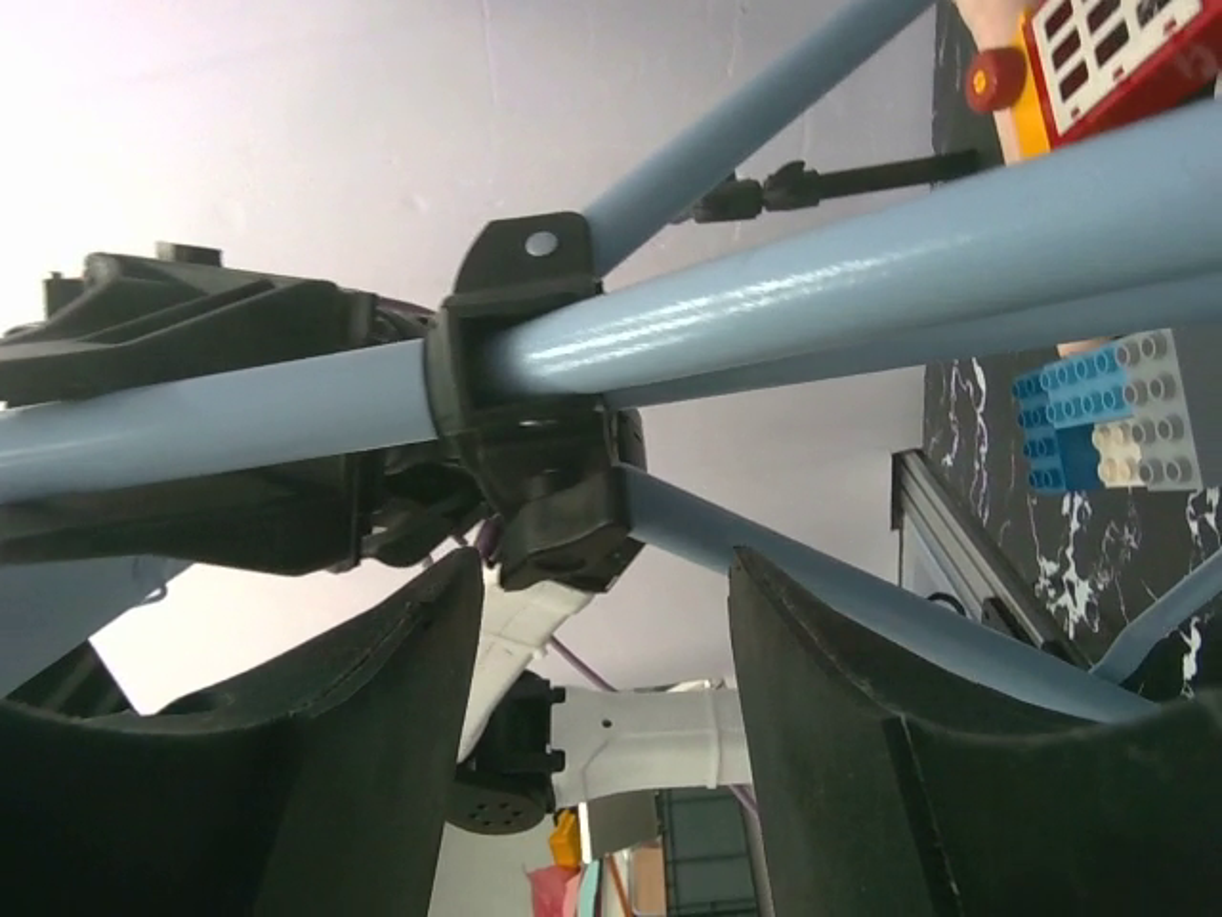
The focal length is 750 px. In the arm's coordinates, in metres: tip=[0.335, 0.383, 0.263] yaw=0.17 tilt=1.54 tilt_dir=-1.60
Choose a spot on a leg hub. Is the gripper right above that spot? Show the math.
Leg hub: pixel (529, 447)
Going straight down, the gripper lands at: (702, 555)
Error right in the picture ≈ -0.038 m
Error up in the picture ≈ 0.010 m
Picture right, in the arm's axes = (cos(yaw), sin(yaw)) = (cos(0.17), sin(0.17)) = (0.986, 0.169)
Picture up, in the arm's axes = (-sin(yaw), cos(yaw)) = (-0.169, 0.986)
Move = error right × picture right + error up × picture up = -0.038 × (0.986, 0.169) + 0.010 × (-0.169, 0.986) = (-0.039, 0.003) m
Goal = tip + move = (0.335, 0.383) + (-0.039, 0.003) = (0.296, 0.386) m
Length of the move = √((-0.039)² + 0.003²) = 0.039 m
Lined up (within 0.02 m)? 0.039 ≥ 0.02, so no
